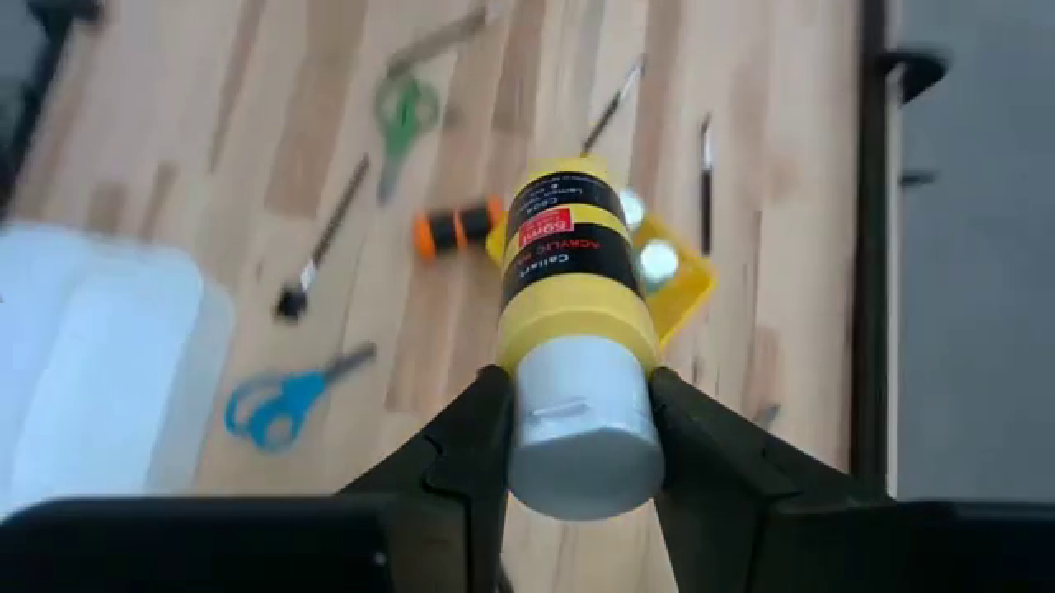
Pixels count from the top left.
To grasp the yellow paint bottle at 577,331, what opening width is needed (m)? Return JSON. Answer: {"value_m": 0.030}
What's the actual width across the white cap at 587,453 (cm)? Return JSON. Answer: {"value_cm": 2.2}
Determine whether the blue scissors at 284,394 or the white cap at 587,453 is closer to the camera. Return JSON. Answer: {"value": "white cap"}
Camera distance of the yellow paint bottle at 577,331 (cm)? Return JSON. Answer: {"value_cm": 9.7}
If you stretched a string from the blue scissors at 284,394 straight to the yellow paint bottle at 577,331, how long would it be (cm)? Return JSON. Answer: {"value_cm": 38.3}
